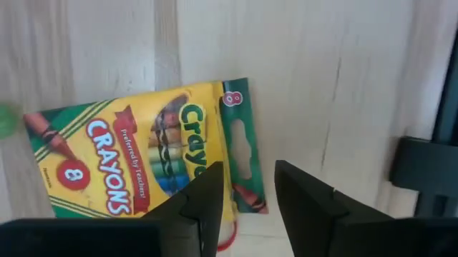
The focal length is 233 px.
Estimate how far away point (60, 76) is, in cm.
12.1
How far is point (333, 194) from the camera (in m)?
0.07
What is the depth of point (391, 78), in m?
0.11
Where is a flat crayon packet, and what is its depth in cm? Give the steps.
Pixel: (143, 160)
Edge pixels: (49, 195), (257, 157)
Size in pixels = √((257 - 49)² + (195 - 157)²) = 211 px
Physical size ≈ 11.1 cm
Distance from the camera = focal length · physical size / size in pixels = 233 · 11.1 / 211 = 12.3 cm
